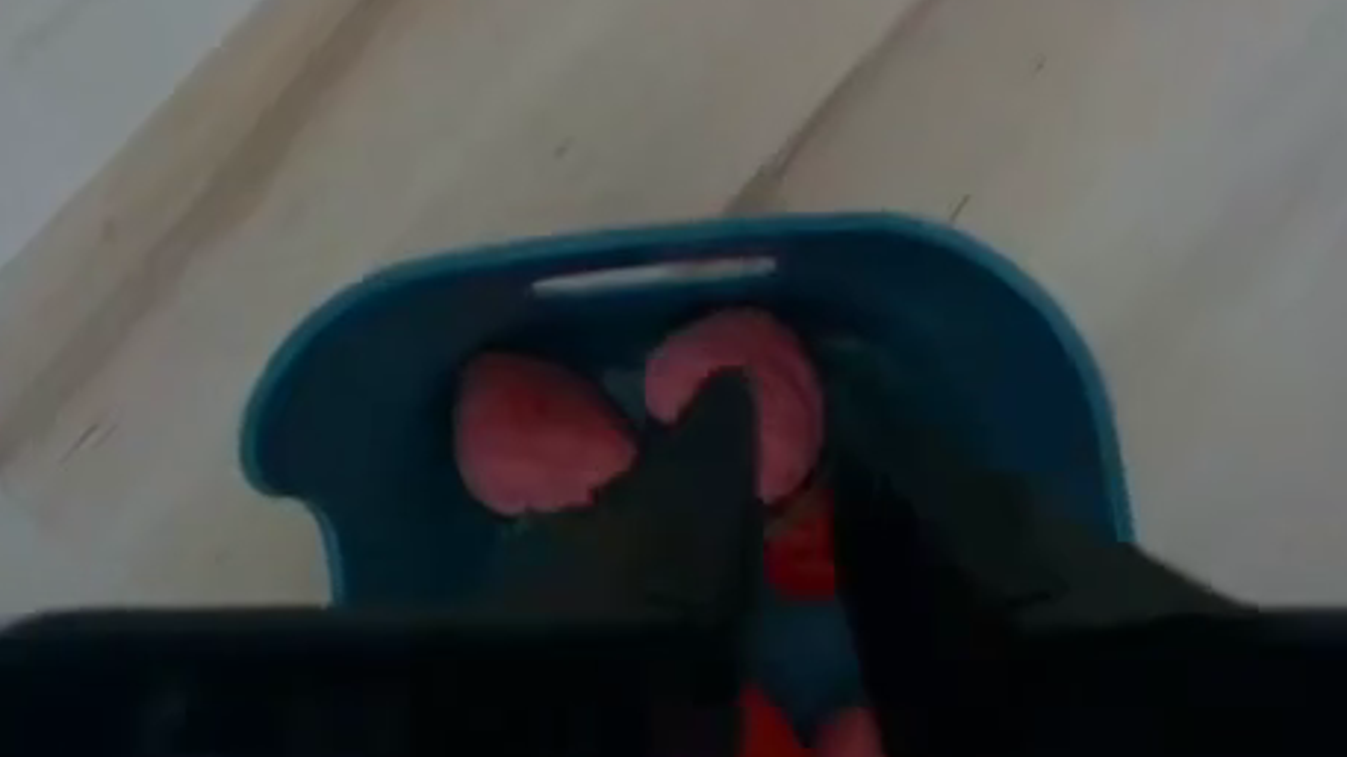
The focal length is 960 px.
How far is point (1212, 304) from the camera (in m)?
0.169
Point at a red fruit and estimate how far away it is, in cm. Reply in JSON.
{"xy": [546, 443], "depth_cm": 14.3}
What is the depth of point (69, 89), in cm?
18.3
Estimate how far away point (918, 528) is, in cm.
7.3
